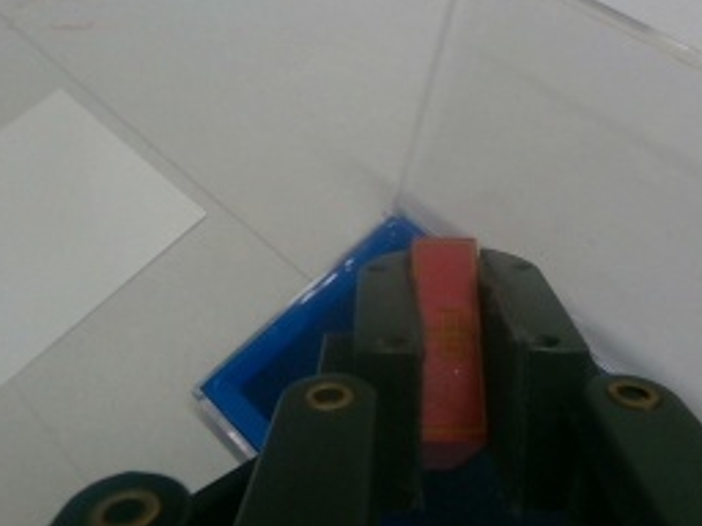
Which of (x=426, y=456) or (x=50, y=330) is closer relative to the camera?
(x=426, y=456)

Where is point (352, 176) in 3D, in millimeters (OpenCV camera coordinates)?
(1, -33, 227)

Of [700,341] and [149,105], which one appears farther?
[149,105]

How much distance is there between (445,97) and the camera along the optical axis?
24.2 cm

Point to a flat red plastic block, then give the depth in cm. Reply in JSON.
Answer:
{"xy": [451, 352], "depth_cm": 9.3}

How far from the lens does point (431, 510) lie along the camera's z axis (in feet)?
0.491

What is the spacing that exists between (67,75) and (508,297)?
0.842 ft

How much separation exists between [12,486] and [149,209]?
102 mm

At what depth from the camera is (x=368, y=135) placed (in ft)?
0.776

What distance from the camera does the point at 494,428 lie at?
0.085 metres

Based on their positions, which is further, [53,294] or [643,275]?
[53,294]

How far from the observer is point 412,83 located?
248mm

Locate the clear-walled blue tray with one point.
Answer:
[270,365]

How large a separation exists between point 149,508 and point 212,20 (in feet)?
0.879

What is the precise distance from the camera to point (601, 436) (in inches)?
2.49

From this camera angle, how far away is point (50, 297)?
21.6 centimetres

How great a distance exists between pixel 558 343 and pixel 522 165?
0.156 meters

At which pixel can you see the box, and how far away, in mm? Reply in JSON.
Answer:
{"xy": [689, 201], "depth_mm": 203}

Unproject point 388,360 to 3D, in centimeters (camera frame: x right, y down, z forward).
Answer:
(0.5, 1.3, 7.8)

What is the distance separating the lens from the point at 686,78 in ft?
0.762
